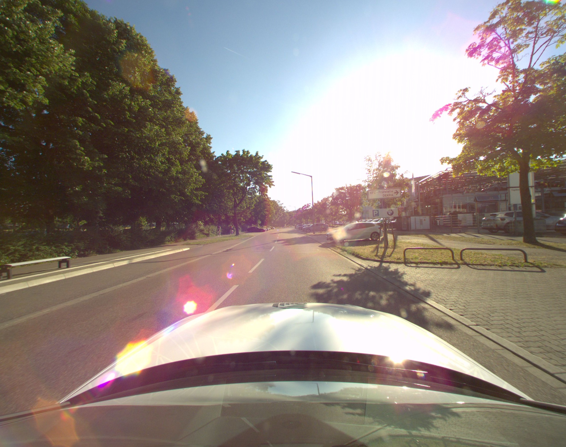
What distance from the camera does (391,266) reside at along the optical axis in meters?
7.33

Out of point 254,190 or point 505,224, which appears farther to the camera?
point 254,190

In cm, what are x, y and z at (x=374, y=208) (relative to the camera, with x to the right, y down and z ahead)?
(499, -75, 1213)

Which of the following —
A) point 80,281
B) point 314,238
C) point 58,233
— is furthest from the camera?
point 314,238

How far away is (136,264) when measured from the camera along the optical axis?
9981 mm

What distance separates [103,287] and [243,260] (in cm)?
504

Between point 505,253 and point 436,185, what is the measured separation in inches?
1670

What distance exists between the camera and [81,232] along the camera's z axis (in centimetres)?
1223

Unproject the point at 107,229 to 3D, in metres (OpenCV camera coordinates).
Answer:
(-14.86, 0.58, 17.54)

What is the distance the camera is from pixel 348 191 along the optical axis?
3545 centimetres

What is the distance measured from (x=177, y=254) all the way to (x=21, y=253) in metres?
6.47

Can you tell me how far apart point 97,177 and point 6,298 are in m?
10.9

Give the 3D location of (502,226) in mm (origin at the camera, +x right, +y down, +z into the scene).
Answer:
(15773, 276, 15493)

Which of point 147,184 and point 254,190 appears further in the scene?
point 254,190

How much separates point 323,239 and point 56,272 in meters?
17.8

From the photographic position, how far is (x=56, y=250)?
1105cm

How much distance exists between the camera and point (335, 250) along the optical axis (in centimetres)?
1211

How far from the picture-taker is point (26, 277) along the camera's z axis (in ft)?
23.4

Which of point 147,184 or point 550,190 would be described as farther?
point 550,190

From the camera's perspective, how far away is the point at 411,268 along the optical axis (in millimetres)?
6798

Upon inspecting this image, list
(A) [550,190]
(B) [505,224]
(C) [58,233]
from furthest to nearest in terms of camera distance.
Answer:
(A) [550,190] → (B) [505,224] → (C) [58,233]

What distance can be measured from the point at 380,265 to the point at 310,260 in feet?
9.26

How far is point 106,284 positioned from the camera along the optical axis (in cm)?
645
